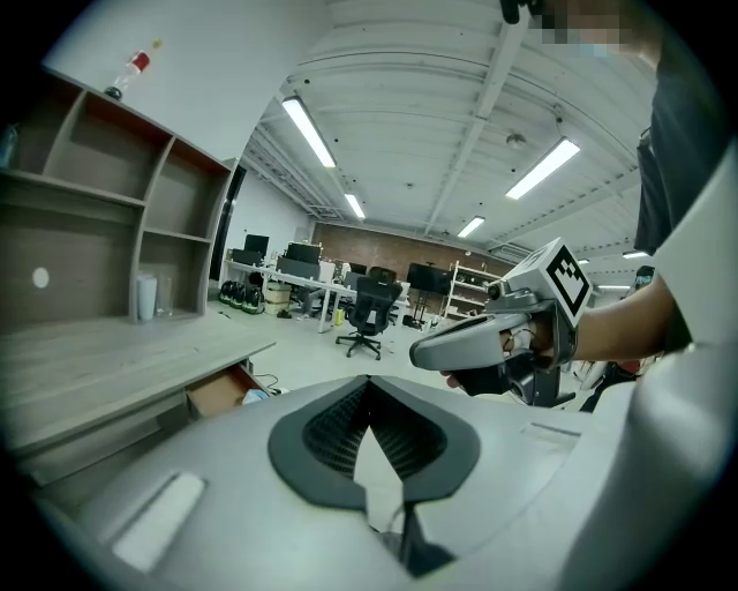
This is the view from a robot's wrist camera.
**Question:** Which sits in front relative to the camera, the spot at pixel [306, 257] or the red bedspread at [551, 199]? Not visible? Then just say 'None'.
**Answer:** None

